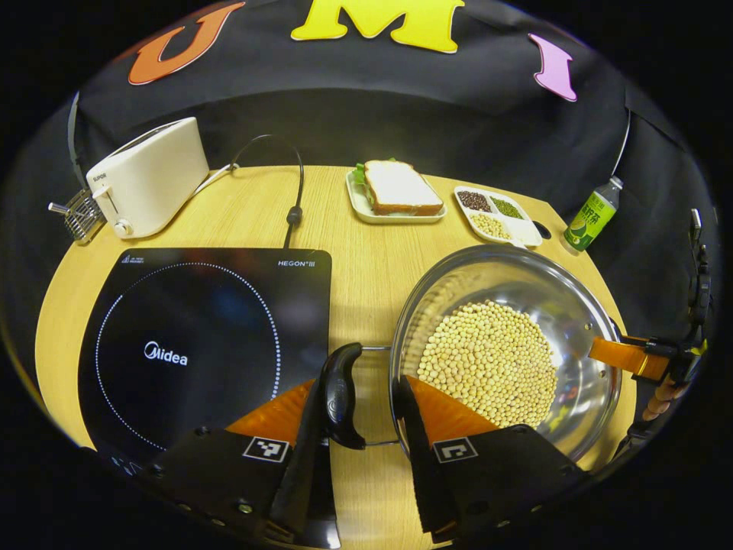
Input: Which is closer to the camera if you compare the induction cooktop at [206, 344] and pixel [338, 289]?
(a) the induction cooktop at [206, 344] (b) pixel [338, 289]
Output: a
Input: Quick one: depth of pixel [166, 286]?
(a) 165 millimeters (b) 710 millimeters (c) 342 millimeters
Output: a
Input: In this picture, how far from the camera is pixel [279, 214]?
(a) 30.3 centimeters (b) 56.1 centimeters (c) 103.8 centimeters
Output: a
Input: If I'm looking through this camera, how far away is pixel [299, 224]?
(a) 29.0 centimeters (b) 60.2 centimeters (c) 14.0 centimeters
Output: a
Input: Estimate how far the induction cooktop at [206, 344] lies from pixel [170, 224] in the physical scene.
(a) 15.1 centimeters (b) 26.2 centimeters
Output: b
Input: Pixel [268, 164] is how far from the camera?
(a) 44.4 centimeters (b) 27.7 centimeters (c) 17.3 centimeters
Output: a
